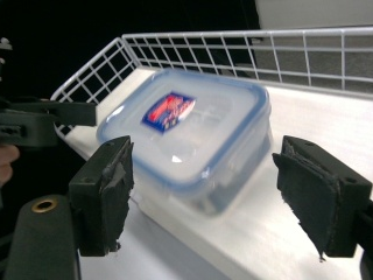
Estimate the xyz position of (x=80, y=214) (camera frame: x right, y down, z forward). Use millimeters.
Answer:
(-29, 21, 70)

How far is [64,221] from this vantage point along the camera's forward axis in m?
0.06

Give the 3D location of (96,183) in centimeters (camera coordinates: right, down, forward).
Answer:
(-2.5, 1.2, 6.9)

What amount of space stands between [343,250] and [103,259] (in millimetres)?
440

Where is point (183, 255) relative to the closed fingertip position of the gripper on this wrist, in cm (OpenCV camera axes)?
(-1.2, 16.7, 26.6)

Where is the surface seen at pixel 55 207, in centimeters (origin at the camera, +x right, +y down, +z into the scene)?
(-3.5, 1.8, 6.7)

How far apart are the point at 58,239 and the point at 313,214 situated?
73mm

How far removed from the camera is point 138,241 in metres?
0.43

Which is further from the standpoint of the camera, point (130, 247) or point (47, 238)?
point (130, 247)

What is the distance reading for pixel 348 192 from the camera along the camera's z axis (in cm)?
6.7

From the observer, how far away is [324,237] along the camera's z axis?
7.4 cm

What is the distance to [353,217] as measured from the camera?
0.229 ft

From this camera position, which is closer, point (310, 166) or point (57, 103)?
point (310, 166)

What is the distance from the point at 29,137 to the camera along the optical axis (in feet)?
0.59

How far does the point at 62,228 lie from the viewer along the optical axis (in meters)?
0.06

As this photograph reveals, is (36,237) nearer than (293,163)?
Yes

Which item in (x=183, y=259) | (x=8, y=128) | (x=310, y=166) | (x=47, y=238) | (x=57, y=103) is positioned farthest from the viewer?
(x=183, y=259)

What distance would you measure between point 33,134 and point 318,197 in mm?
183

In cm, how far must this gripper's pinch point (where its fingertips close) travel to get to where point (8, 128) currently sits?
15.2

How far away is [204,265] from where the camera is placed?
1.169ft

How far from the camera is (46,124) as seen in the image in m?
0.18

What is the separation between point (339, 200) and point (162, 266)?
36.7 centimetres

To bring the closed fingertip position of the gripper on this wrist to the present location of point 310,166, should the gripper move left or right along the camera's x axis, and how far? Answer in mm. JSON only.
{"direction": "right", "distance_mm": 32}

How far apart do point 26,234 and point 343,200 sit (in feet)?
0.26

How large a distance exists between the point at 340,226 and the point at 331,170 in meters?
0.02

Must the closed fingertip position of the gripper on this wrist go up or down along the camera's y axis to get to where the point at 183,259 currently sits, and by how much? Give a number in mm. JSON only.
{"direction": "down", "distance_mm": 171}

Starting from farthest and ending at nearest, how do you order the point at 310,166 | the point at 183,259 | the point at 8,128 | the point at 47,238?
the point at 183,259 > the point at 8,128 > the point at 310,166 > the point at 47,238
